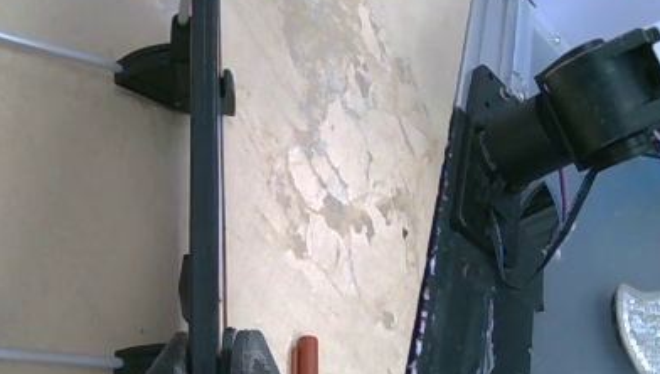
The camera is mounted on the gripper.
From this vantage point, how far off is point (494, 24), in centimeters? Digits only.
76.4

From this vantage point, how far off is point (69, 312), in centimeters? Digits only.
31.0

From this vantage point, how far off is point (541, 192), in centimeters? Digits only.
64.3

